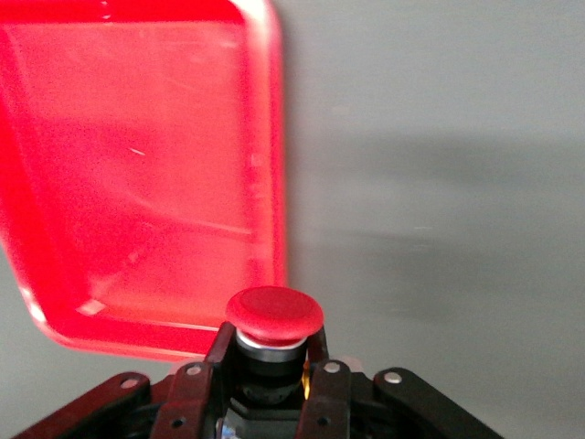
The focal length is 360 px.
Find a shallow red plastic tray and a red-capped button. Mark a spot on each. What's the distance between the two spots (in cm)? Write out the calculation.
Shallow red plastic tray: at (141, 162), depth ≈ 30.3 cm
Red-capped button: at (275, 315), depth ≈ 13.3 cm
Difference in the image plane ≈ 15.2 cm
Depth difference = 30.3 - 13.3 = 17.0 cm
Straight-line distance = √(difference in the image plane² + depth difference²) = √(15.2² + 17.0²) = 22.8 cm
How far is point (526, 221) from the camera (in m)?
0.276
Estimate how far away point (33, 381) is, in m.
0.465
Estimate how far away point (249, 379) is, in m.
0.130
